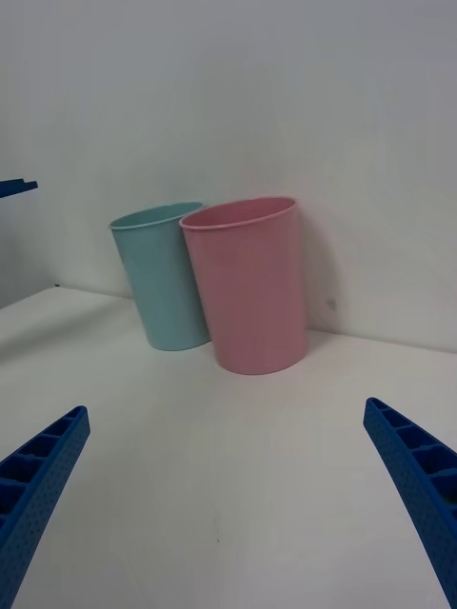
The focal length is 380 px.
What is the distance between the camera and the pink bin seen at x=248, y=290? 482 mm
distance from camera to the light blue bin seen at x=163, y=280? 589 mm
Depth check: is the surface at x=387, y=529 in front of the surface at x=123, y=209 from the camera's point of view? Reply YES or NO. YES
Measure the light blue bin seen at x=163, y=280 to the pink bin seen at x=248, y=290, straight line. 167 mm
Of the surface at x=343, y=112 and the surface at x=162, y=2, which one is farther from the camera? The surface at x=162, y=2
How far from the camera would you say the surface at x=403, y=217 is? 476 mm
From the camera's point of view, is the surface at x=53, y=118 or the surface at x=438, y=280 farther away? The surface at x=53, y=118
